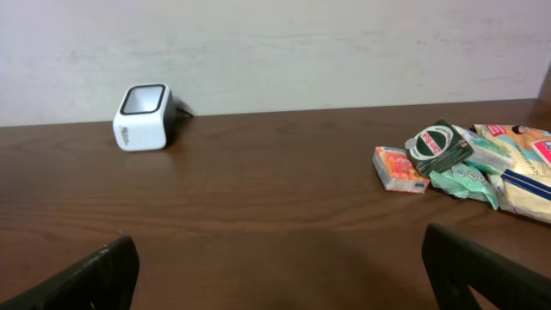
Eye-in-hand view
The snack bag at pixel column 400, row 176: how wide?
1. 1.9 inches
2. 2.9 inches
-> 1.
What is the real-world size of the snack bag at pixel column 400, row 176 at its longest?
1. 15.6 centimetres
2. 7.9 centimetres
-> 2.
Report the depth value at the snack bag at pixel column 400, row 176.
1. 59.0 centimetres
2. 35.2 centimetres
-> 2.
